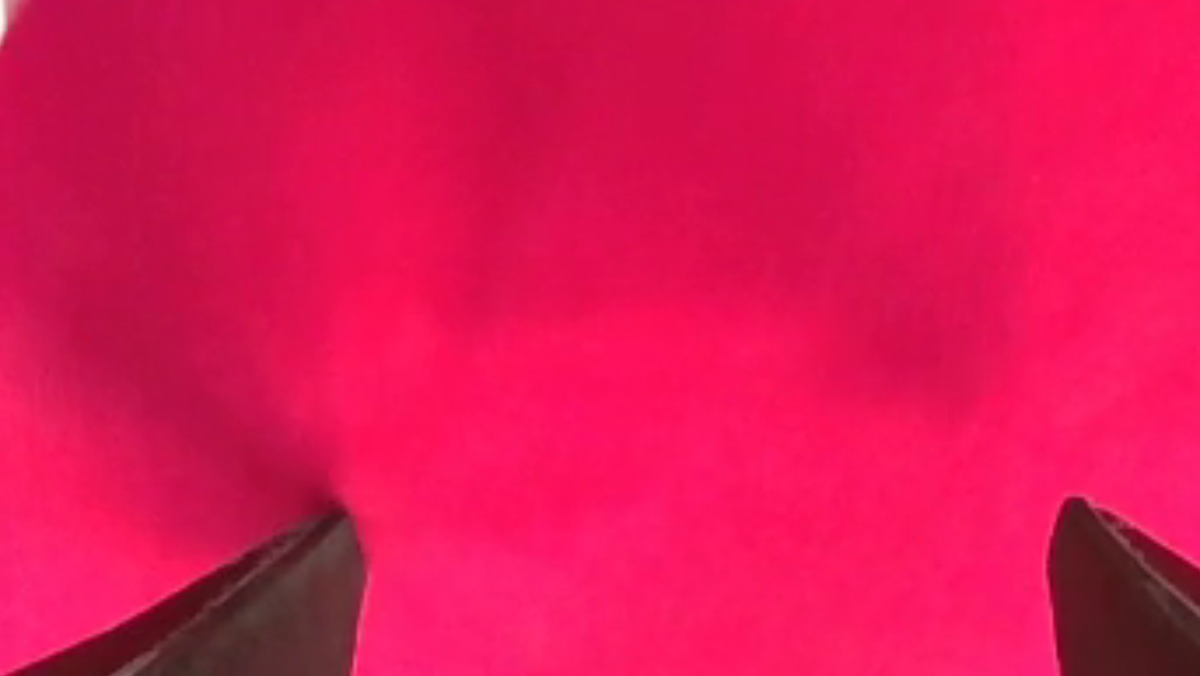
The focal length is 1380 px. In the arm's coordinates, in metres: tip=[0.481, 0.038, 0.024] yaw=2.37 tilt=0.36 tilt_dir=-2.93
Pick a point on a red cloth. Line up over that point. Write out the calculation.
Red cloth: at (680, 78)
Where the gripper would land: (681, 496)
Offset right in the picture ≈ 0.001 m
Offset up in the picture ≈ 0.051 m
Picture right, in the arm's axes = (cos(yaw), sin(yaw)) = (cos(2.37), sin(2.37)) = (-0.717, 0.697)
Picture up, in the arm's axes = (-sin(yaw), cos(yaw)) = (-0.697, -0.717)
Move = offset right × picture right + offset up × picture up = 0.001 × (-0.717, 0.697) + 0.051 × (-0.697, -0.717) = (-0.036, -0.036) m
Target = tip + move = (0.481, 0.038) + (-0.036, -0.036) = (0.445, 0.002) m
Distance to move = √((-0.036)² + (-0.036)²) = 0.051 m
Already lined up (within 0.02 m)? 0.051 ≥ 0.02, so no
